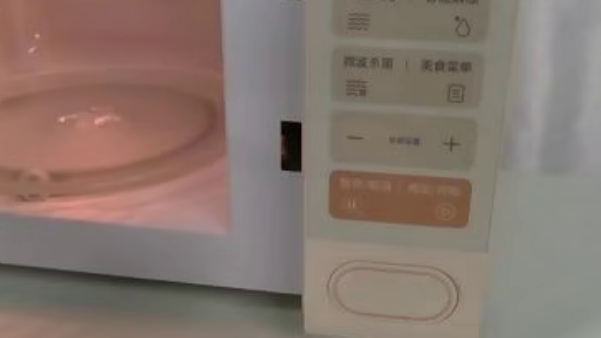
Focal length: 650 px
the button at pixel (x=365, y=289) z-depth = 29.4 cm
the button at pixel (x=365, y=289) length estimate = 5.8 cm
